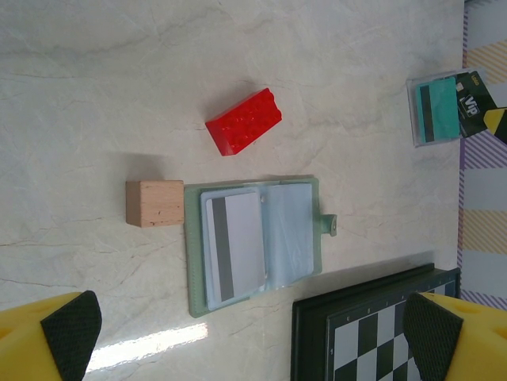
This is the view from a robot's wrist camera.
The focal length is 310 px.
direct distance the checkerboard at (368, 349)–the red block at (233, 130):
28.0 centimetres
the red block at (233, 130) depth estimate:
24.9 centimetres
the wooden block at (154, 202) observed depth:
19.8 centimetres
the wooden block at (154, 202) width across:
3.9 centimetres
